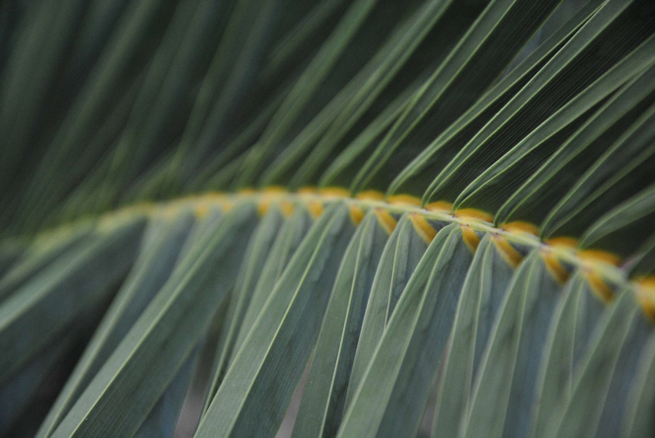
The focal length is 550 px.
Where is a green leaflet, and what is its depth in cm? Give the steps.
Location: (280, 336)
Endpoints: (231, 435), (345, 205)
Apparent size = √((345 - 231)² + (435 - 205)²) = 257 px
Actual size ≈ 11.0 cm
Distance from the camera = focal length × actual size / apparent size = 550 × 11.0 / 257 = 23.5 cm
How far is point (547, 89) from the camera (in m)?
0.23
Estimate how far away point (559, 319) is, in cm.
24.1
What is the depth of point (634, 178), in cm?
23.1
